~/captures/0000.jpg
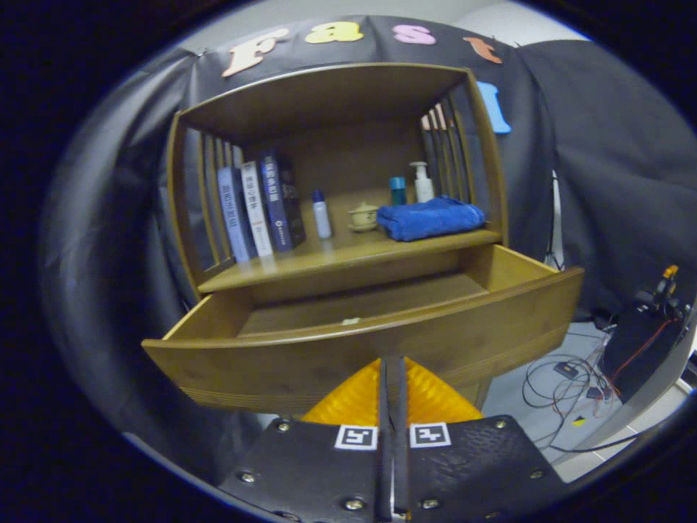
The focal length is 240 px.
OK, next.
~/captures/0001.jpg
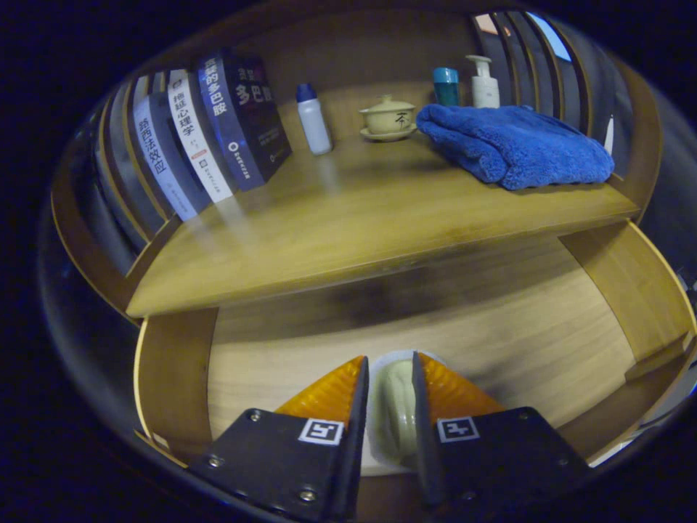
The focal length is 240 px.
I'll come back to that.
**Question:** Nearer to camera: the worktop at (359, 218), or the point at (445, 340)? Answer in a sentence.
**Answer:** It's the worktop at (359, 218).

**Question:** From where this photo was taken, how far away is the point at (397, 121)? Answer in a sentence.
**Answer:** The camera is 26.5cm from the point at (397, 121).

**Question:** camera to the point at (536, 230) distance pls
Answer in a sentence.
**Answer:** That's 11.3cm.

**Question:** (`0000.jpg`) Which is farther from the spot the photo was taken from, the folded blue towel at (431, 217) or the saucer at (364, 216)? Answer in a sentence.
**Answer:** The saucer is the farther one.

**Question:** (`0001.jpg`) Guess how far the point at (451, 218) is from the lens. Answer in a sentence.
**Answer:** I'd estimate 13.9cm.

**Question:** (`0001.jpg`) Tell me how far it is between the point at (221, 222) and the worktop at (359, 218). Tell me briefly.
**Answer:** Best guess: 16.1cm.

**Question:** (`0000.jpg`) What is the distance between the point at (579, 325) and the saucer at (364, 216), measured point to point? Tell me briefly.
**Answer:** roughly 128.4cm

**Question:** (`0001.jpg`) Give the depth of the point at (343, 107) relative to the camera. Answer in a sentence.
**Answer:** It's roughly 33.3cm from the lens.

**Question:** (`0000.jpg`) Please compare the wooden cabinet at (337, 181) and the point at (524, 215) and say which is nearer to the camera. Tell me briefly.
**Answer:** The wooden cabinet at (337, 181).

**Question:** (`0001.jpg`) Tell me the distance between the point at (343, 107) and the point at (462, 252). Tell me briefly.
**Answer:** Roughly 37.7cm in a straight line.

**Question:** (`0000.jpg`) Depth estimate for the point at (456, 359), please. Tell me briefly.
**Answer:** 15.5cm.

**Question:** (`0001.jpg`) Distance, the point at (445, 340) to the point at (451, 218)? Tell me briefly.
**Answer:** Best guess: 12.6cm.

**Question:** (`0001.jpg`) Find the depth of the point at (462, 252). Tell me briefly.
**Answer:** Around 12.2cm.

